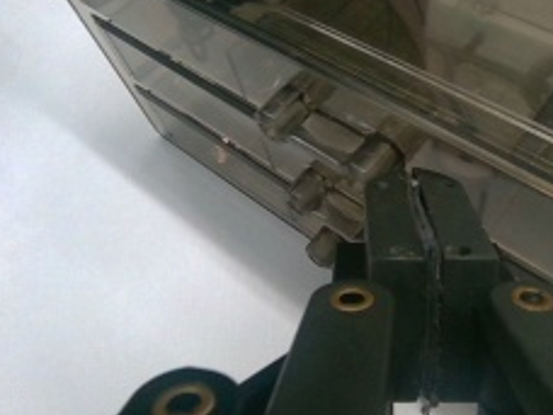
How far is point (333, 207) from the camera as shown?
153mm

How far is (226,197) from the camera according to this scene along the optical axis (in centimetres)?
22.3

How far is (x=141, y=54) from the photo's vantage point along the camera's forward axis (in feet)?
0.595

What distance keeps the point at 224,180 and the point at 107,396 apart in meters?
0.090

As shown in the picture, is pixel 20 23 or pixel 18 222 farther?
pixel 20 23

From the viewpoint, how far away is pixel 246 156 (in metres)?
0.186

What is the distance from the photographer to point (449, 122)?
9.2 cm

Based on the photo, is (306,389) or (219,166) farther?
(219,166)

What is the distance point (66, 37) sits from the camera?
0.300m

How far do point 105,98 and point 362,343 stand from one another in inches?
9.30

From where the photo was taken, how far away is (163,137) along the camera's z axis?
0.244m

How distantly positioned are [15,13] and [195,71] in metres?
0.212

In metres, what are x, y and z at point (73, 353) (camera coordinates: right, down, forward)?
(-0.071, 0.052, 0.206)

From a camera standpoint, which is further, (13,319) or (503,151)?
(13,319)

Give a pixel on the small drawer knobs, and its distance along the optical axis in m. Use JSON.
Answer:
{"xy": [321, 190], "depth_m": 0.147}

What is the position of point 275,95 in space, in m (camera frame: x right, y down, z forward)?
(0.000, -0.027, 0.127)

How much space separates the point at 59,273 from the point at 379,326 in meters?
0.187

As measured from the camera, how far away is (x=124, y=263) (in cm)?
22.0
